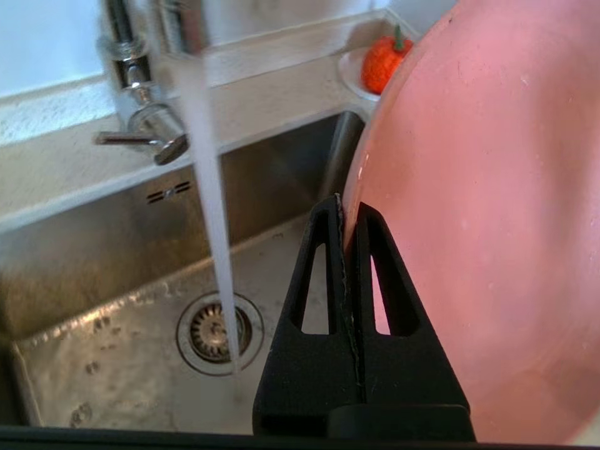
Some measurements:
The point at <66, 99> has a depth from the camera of 41.8 centimetres.
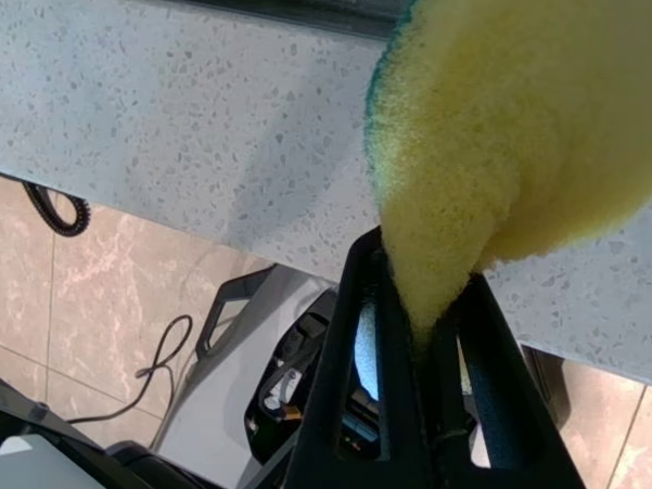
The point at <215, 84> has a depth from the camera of 31.1 centimetres.
